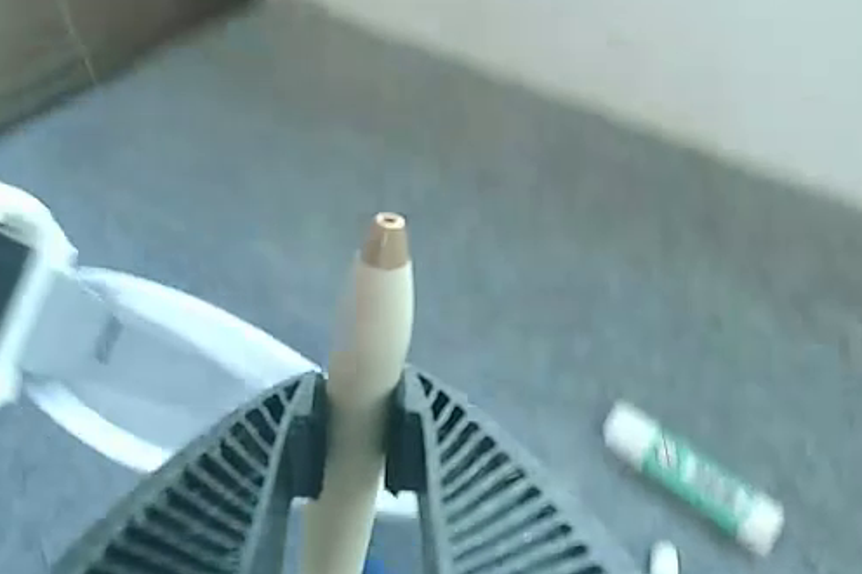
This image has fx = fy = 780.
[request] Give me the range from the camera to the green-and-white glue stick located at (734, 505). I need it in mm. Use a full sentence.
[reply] The z-distance from the camera to the green-and-white glue stick located at (734, 505) is 339 mm.
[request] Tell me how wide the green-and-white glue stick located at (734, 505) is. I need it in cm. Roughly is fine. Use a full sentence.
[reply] A gripper closing on the green-and-white glue stick located at (734, 505) needs an opening of about 2 cm.
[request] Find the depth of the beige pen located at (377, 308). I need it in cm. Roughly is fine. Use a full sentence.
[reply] Measured from the camera, the beige pen located at (377, 308) is 12 cm away.
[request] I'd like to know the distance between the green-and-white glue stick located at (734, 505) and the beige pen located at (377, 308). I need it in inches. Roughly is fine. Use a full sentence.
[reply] The distance from the green-and-white glue stick located at (734, 505) to the beige pen located at (377, 308) is 11 in.
